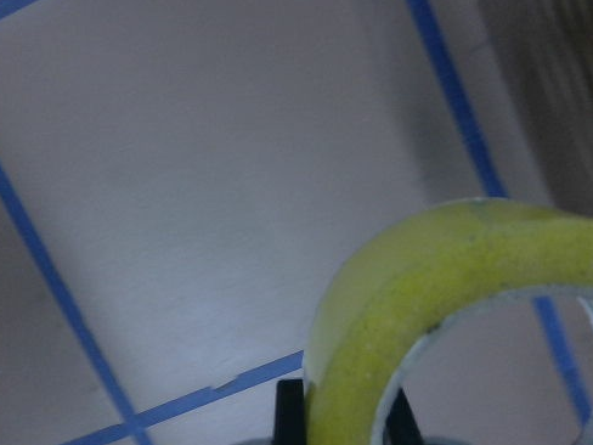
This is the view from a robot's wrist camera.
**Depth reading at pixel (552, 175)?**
~286 millimetres.

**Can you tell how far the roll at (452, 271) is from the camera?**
~121 millimetres.

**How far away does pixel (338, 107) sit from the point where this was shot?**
~284 millimetres.

